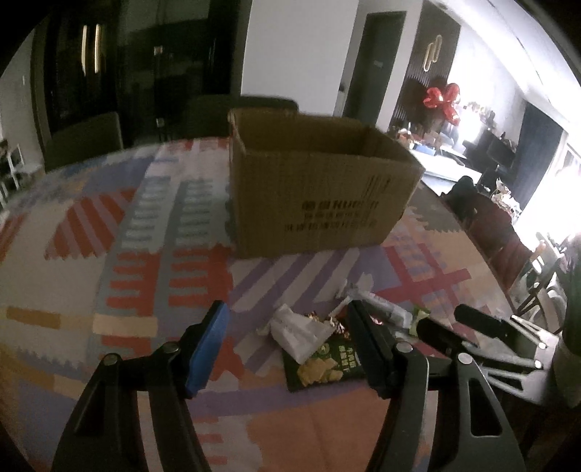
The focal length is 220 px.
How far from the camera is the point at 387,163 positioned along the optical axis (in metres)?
0.216

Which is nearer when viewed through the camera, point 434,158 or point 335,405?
point 335,405

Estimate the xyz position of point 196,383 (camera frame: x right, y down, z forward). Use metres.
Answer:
(-0.035, 0.053, 0.070)

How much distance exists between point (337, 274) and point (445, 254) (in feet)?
0.834

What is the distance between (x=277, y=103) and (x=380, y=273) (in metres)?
0.576

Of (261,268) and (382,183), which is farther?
(261,268)

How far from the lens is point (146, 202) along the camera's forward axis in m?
0.338

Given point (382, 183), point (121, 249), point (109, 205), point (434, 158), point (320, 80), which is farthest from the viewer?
point (434, 158)

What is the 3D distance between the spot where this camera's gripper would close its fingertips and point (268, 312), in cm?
12.4

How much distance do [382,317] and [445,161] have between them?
293.1 centimetres

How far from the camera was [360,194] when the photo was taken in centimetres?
24.4

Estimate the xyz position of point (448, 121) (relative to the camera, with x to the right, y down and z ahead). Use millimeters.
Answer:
(1871, -1466, 1788)

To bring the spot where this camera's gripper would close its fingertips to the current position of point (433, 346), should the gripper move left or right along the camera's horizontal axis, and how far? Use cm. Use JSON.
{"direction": "right", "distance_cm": 10.4}

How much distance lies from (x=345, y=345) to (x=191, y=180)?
385 mm

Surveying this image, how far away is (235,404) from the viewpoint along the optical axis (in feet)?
0.562

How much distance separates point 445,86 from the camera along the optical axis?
1.657m

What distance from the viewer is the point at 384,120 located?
2.208 m

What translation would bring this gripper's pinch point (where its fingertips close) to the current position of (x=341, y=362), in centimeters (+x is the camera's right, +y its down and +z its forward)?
(5.5, 8.4, 7.3)

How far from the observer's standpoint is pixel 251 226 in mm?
244

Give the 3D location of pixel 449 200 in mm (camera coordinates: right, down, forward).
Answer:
(544, -157, 595)

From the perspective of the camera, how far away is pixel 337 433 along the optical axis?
16.0 centimetres

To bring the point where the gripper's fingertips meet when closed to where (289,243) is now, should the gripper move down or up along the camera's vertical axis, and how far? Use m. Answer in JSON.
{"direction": "up", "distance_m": 0.039}

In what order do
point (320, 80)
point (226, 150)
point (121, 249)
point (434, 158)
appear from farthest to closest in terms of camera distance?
1. point (434, 158)
2. point (320, 80)
3. point (226, 150)
4. point (121, 249)

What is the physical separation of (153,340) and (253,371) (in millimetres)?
115

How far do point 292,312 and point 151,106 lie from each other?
1.508 m

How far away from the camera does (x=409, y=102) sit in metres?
1.897

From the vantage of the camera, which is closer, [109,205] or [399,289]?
[399,289]
